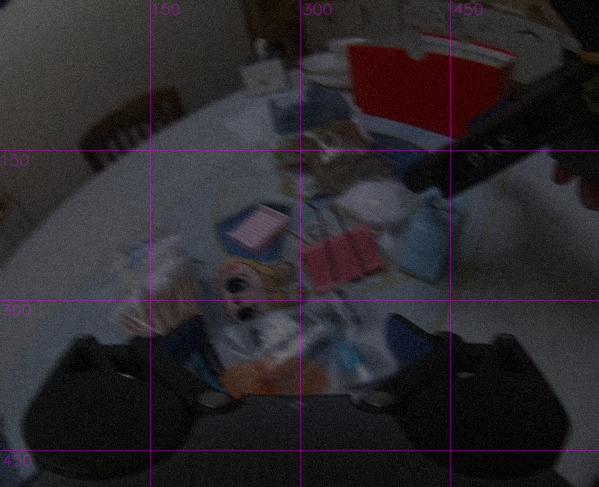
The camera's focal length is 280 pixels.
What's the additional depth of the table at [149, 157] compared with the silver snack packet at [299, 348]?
286 millimetres

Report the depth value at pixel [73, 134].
762 millimetres

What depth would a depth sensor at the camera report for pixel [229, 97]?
564 millimetres

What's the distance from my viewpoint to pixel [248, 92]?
510 millimetres

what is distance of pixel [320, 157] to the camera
241 millimetres

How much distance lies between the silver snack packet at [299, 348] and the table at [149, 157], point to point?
439 millimetres

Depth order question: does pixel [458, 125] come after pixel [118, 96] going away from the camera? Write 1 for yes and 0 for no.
0

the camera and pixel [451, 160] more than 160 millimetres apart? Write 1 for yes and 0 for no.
0

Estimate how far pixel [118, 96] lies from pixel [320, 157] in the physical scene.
1079 millimetres

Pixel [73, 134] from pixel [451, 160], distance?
1214 millimetres

